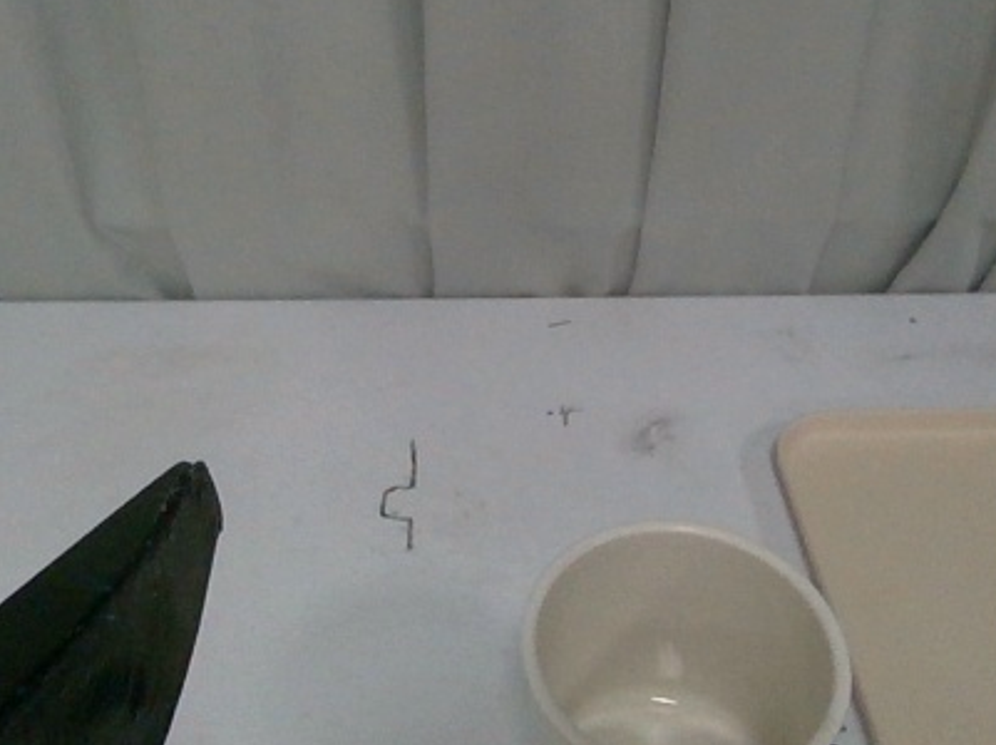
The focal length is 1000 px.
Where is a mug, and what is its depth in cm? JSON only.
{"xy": [686, 659], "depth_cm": 36.5}
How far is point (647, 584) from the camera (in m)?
0.34
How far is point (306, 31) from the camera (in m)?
0.48
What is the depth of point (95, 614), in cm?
7.6
